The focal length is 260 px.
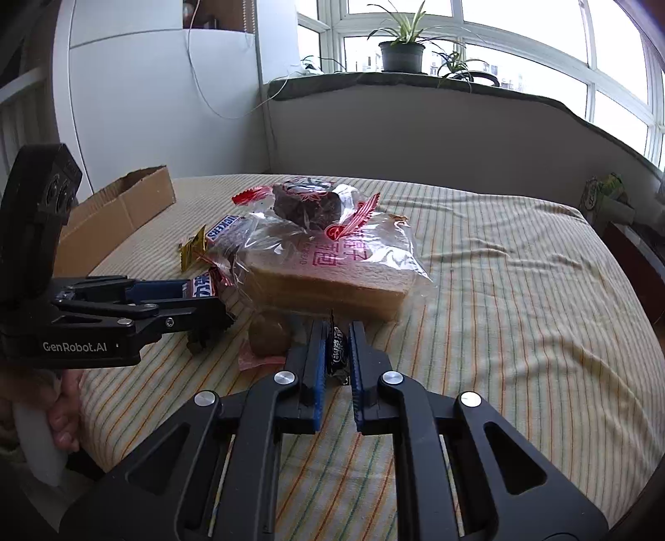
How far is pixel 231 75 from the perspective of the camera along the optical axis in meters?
0.559

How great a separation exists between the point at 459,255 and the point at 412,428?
0.608ft

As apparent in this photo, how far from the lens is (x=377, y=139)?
2.239 ft

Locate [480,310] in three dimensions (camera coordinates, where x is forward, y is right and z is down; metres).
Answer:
(0.157, 0.103, 0.033)

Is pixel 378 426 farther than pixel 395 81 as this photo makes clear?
No

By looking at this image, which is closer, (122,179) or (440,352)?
(440,352)

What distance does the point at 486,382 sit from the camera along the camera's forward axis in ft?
0.373

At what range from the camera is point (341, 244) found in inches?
5.48

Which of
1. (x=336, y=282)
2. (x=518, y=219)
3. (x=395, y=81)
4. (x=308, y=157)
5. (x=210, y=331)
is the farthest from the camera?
(x=308, y=157)

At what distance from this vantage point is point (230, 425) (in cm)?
6.3

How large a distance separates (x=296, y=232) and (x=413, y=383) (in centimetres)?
10.1

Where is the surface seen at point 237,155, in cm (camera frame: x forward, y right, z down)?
(70.3, -29.9, -33.0)

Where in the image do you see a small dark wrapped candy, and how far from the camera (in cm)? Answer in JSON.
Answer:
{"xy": [337, 353], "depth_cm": 11.0}

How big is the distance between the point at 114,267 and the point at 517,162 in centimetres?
91.2

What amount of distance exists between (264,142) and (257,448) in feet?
3.019

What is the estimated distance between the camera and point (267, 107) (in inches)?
28.74

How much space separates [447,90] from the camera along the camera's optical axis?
0.528 metres

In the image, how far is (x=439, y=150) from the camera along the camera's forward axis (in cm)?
63.7
